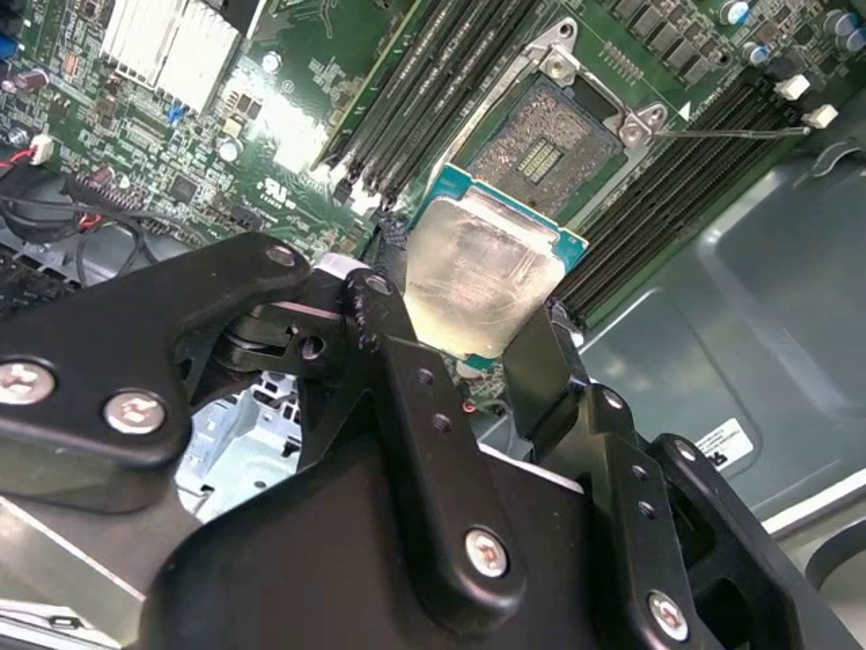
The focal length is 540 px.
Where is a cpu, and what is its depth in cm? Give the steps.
Location: (481, 271)
Edge pixels: (409, 234), (535, 308)
Apparent size = √((535 - 409)² + (308 - 234)²) = 146 px
True size ≈ 4.1 cm
Depth = focal length · true size / apparent size = 540 · 4.1 / 146 = 15.2 cm
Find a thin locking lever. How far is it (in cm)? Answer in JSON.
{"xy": [738, 132], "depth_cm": 23.6}
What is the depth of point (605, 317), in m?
0.300
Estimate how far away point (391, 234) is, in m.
0.140
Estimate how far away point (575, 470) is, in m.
0.101
